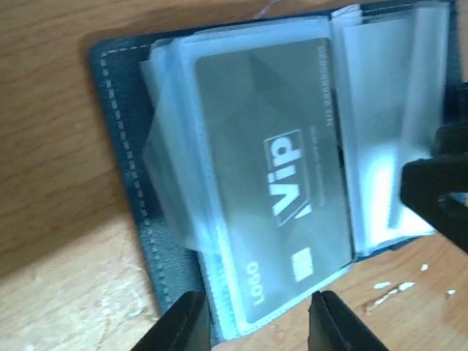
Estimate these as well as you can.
Query: If I'm looking into the lens and want the dark blue wallet at (174,269) moved next to the dark grey VIP card at (266,96), do I move it to my right or left?
Result: left
Query: An arrow drawn on the photo from the dark blue wallet at (174,269) to the dark grey VIP card at (266,96) points which way horizontally, left or right?
Result: right
